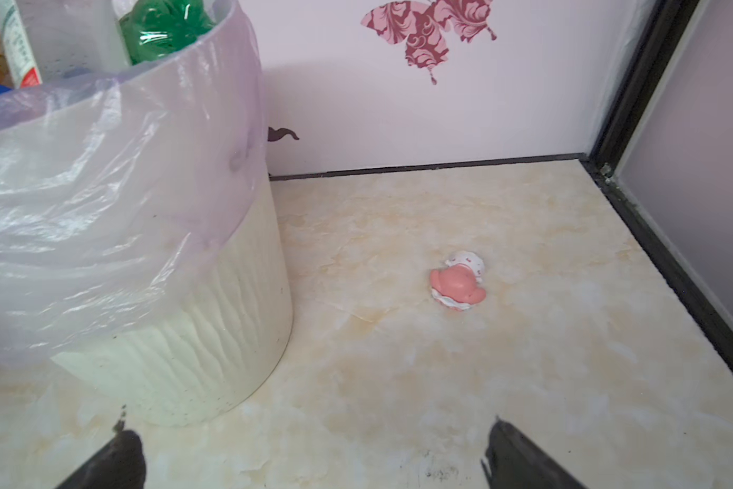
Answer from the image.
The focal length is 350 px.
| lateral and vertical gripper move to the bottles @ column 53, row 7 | 160 mm left, then 113 mm up. |
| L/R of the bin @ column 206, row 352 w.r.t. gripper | Left. |
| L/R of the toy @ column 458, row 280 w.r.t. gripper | Right. |
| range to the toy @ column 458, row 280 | 391 mm. |
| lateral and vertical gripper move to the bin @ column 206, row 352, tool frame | 90 mm left, then 110 mm down. |
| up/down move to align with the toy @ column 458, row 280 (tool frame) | 118 mm down. |
